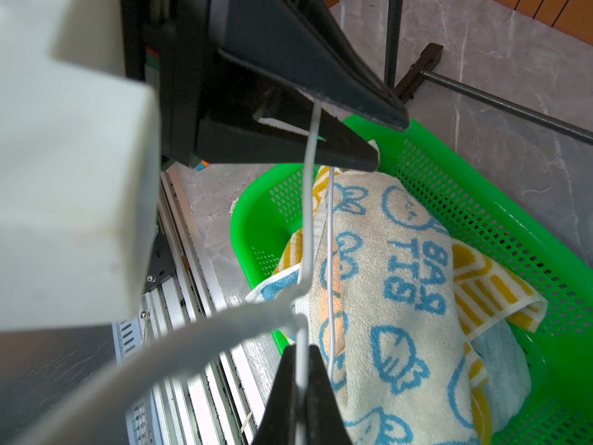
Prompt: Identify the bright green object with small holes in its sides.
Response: It is a plastic basket.

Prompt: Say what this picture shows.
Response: A black gripper is near a thin white hanger above a green plastic basket holding patterned towels.

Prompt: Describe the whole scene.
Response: A green plastic basket holding white towels with blue and yellow patterns sits on a grey, marble-look floor. Black gripper fingers and a thin white hanger are in front of it, with a blurry white block at the left. Metal rails run along the lower left, and dark rods are visible at the top right.

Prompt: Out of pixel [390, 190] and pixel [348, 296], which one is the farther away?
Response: Pixel [390, 190]

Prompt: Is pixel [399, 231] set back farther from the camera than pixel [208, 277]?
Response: No

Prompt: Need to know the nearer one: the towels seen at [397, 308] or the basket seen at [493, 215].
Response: The towels

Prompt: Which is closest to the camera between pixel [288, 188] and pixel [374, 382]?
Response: Pixel [374, 382]

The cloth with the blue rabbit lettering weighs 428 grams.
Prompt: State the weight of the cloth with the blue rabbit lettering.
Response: 428 grams

